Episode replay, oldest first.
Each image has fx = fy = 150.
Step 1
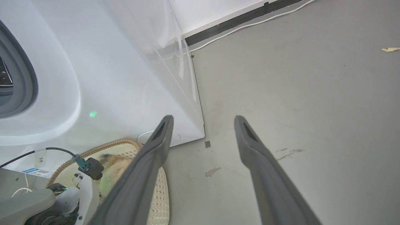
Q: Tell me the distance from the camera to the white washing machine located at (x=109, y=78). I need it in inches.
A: 9.1
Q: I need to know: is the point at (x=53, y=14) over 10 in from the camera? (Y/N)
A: N.
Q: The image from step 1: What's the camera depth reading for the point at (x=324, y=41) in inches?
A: 20.3
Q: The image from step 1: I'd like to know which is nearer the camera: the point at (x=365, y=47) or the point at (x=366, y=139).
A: point at (x=366, y=139)
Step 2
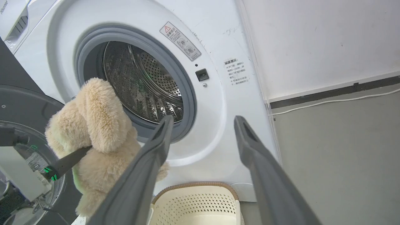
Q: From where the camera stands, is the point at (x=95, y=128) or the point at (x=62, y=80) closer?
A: point at (x=95, y=128)
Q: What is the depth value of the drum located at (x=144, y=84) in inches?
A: 18.7
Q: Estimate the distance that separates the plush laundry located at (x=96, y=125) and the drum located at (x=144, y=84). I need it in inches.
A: 10.0
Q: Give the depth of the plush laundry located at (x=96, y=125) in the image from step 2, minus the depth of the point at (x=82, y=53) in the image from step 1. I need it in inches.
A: 1.9
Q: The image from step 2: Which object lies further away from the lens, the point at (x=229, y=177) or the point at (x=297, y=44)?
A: point at (x=297, y=44)
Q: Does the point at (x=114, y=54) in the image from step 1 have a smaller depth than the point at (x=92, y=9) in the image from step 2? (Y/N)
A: Y.
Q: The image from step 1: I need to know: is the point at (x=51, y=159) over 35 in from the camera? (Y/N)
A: N.
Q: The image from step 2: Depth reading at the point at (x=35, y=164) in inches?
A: 15.3
